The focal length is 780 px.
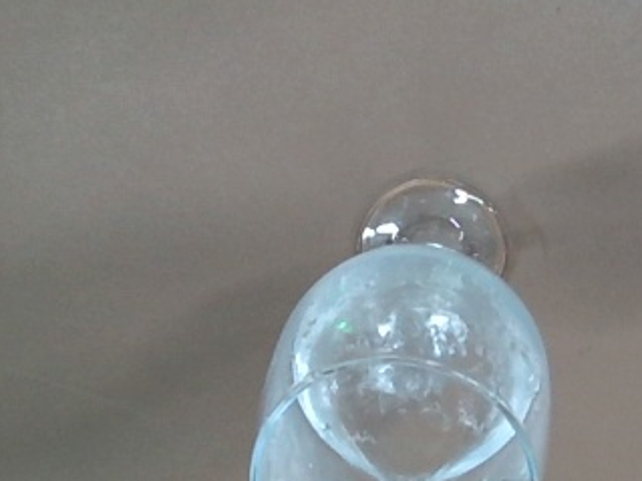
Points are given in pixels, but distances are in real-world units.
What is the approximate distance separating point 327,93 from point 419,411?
203 mm

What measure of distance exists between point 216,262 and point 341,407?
0.688 ft

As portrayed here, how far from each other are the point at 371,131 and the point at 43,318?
18.9cm

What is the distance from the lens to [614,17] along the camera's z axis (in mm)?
320

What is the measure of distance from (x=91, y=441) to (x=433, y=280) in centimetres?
27.3

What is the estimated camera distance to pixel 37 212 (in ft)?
1.29

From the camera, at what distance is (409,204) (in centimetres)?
35.7

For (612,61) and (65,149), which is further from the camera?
(65,149)

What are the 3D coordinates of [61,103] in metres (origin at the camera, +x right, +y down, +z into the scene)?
(-0.117, -0.063, 0.378)

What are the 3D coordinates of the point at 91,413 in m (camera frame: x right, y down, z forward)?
(-0.114, 0.088, 0.417)

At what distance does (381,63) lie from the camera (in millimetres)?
345

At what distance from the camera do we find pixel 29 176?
15.37 inches

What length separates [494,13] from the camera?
33.0cm

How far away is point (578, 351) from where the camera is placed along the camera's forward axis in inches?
14.17

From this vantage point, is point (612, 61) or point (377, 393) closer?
point (377, 393)

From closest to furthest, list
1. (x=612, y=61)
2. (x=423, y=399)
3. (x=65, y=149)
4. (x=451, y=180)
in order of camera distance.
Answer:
1. (x=423, y=399)
2. (x=612, y=61)
3. (x=451, y=180)
4. (x=65, y=149)

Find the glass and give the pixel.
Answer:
[403,447]

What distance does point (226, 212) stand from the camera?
1.233 ft
